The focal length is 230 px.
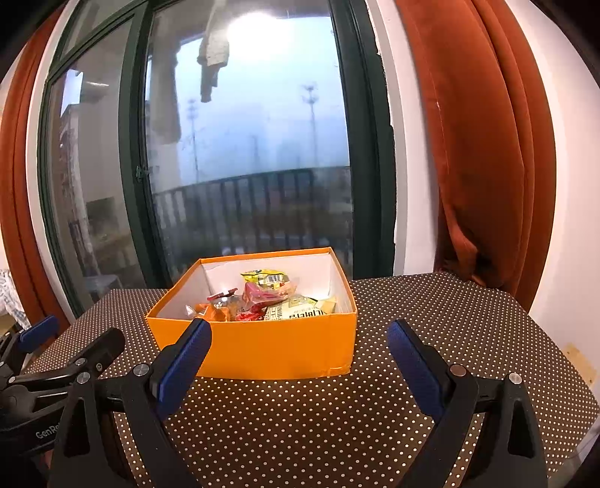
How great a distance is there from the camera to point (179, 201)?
0.706m

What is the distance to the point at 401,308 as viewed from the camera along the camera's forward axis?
43.3 cm

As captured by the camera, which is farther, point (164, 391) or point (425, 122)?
point (425, 122)

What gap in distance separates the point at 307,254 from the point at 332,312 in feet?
0.452

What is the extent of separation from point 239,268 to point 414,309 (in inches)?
15.05

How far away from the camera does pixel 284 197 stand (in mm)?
698

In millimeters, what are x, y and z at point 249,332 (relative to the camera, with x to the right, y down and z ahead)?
(-59, 91, 265)

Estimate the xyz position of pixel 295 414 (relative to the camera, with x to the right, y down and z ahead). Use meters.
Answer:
(-0.003, 0.203, 0.247)

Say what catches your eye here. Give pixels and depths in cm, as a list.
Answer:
- yellow packet (264,278): 45.8 cm
- snacks (270,297): 34.8 cm

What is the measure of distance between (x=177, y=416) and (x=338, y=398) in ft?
0.747

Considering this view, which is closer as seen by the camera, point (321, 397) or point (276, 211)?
point (321, 397)

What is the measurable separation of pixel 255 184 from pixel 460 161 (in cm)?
57.6

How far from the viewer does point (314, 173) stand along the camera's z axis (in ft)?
2.193

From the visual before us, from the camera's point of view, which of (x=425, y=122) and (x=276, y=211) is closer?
(x=425, y=122)

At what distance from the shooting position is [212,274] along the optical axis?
0.496 m

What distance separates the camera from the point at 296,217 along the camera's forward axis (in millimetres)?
722

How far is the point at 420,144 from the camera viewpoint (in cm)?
47.5

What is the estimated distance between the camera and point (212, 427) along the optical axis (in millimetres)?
225
